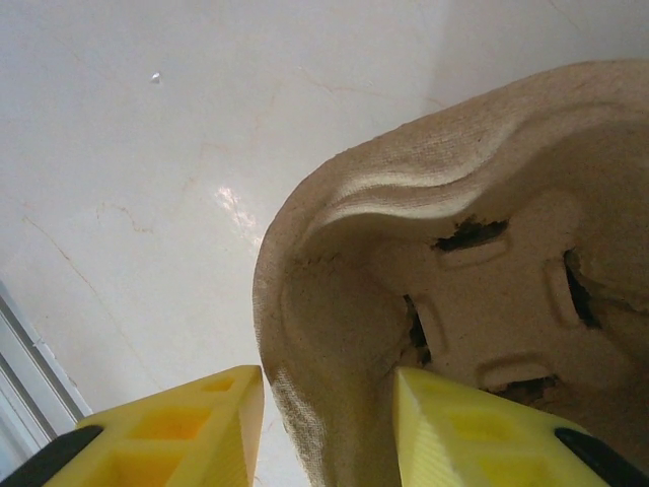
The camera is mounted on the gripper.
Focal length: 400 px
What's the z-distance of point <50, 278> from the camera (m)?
0.226
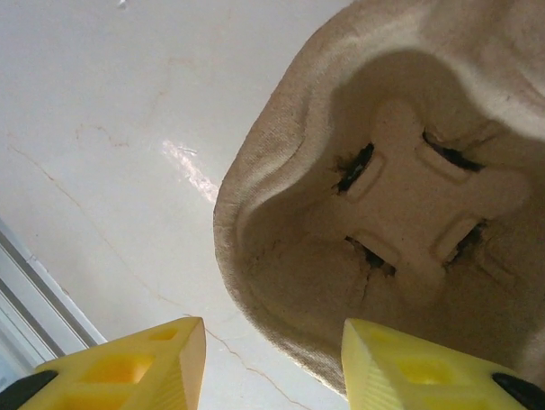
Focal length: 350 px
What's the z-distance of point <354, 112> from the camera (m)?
0.104
